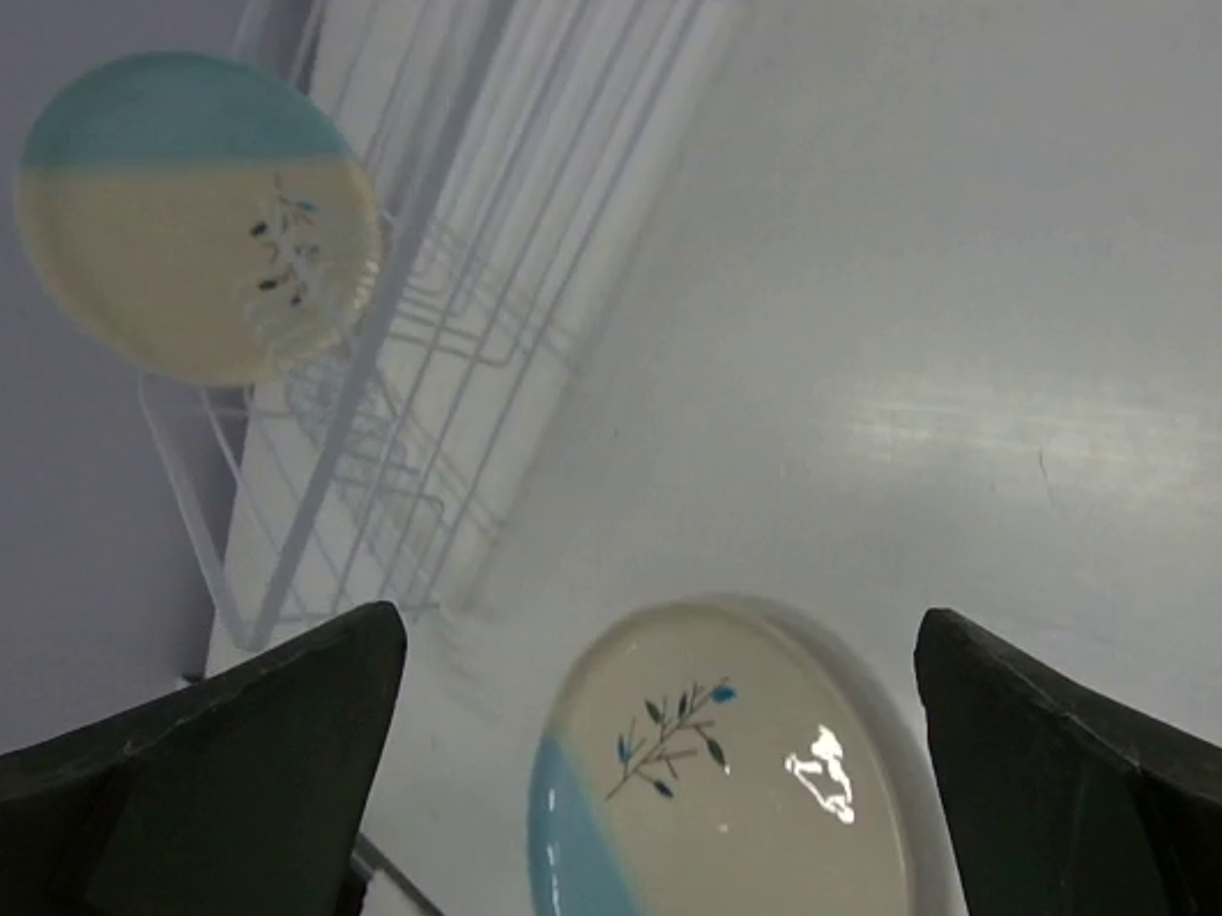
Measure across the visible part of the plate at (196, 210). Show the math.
Actual span ≈ 20.0 cm
Opposite edges: (112, 345), (287, 83)
Span in pixels = √((287 - 112)² + (345 - 83)²) = 315 px
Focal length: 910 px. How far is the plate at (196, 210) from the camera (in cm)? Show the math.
Depth = focal length · actual span / span in pixels = 910 · 20.0 / 315 = 57.8 cm
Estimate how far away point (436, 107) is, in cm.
60.8
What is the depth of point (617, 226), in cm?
45.4
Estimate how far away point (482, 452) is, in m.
0.522
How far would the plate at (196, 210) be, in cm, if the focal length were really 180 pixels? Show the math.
Depth = focal length · actual span / span in pixels = 180 · 20.0 / 315 = 11.4 cm
